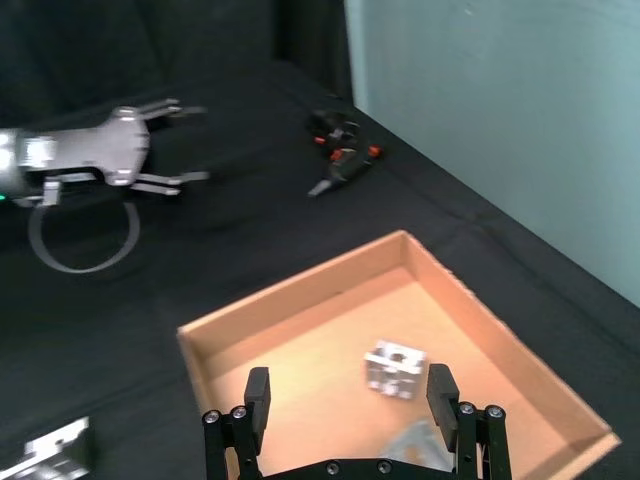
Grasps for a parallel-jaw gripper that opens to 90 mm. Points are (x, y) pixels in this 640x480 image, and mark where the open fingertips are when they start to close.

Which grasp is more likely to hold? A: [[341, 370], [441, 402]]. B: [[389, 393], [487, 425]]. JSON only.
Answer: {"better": "A", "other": "finger_hits_object"}

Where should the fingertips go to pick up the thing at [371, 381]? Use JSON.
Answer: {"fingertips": [[346, 371], [436, 398]]}

